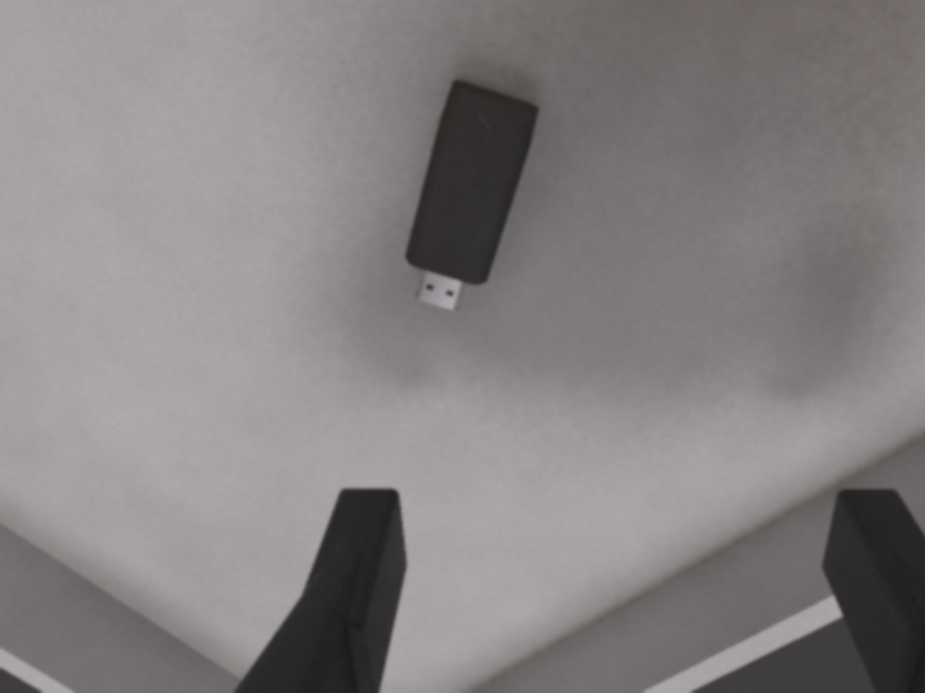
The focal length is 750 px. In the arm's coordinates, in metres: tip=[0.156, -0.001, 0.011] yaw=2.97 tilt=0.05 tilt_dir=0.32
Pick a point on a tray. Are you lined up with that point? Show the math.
Tray: pixel (639, 320)
Where the gripper would land: (607, 381)
Gap right in the image: about 0.005 m
Gap up in the image: about 0.014 m
Image right, in the arm's axes = (cos(yaw), sin(yaw)) = (cos(2.97), sin(2.97)) = (-0.985, 0.171)
Image up, in the arm's axes = (-sin(yaw), cos(yaw)) = (-0.171, -0.985)
Move = gap right * image right + gap up * image up = 0.005 * (-0.985, 0.171) + 0.014 * (-0.171, -0.985) = (-0.007, -0.013) m
Goal = tip + move = (0.156, -0.001) + (-0.007, -0.013) = (0.149, -0.014) m
Length of the move = sqrt((-0.007)^2 + (-0.013)^2) = 0.015 m
Lined up (within 0.02 m)? 0.015 < 0.02, so yes
